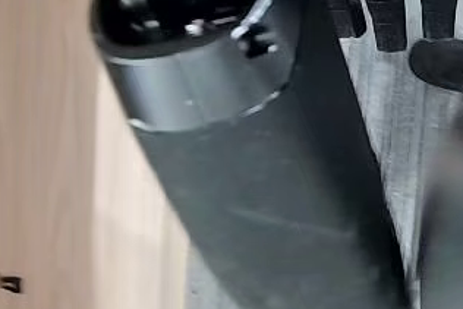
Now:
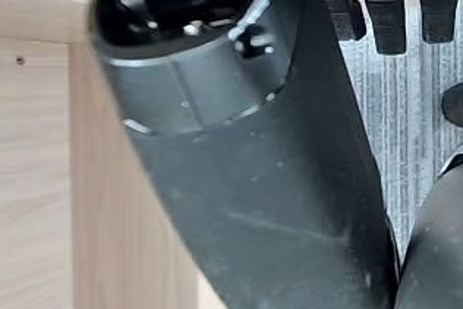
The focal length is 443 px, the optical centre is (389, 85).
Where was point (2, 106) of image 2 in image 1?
out of view
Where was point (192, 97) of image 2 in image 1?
moved
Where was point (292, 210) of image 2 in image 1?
moved
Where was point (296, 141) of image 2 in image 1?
on the gripper
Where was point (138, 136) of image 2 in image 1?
on the gripper
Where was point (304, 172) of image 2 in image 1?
on the gripper
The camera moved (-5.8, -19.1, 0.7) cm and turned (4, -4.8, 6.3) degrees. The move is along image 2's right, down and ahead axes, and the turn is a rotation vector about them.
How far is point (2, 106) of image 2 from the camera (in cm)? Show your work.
Same point in image 1: out of view, so can't triangulate
Estimated depth ≈ 52.0 cm
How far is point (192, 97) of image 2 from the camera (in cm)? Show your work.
Same point in image 1: it moved, so can't triangulate
Estimated depth ≈ 5.9 cm
